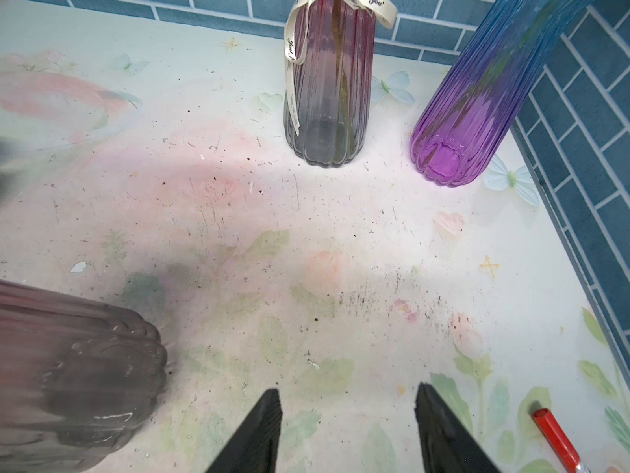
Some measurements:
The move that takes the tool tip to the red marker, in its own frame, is 7.2in to the right, 5.9in down and 3.5in forward.
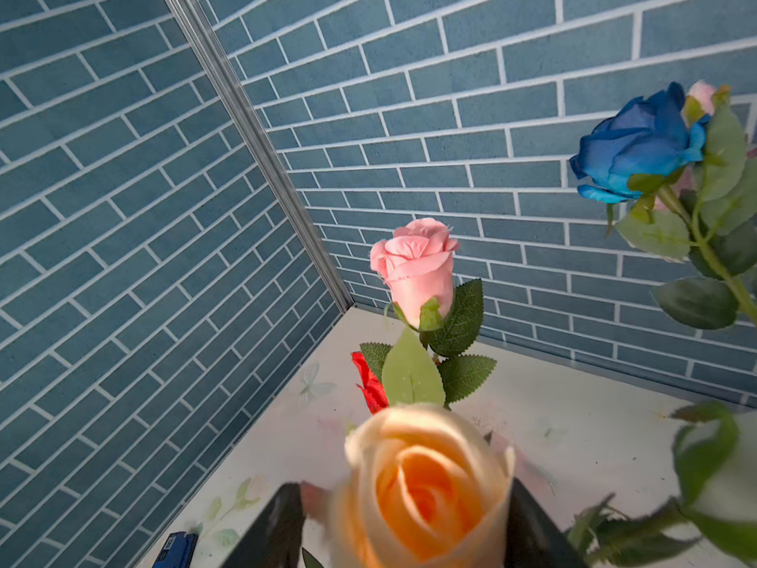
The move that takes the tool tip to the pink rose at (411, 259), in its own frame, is 0.5in to the right, 0.5in up and 4.9in forward.
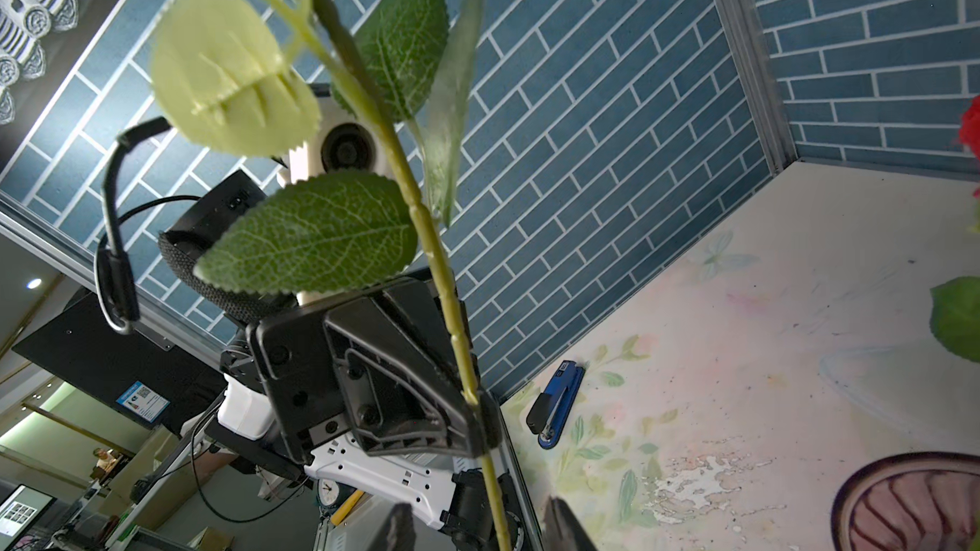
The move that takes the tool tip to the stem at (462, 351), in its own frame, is 0.1in to the left, 1.1in up and 1.2in forward.
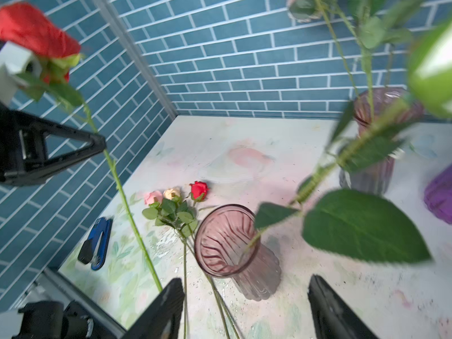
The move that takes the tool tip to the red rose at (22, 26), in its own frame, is 8.6in to the left, 5.0in up and 6.9in forward.
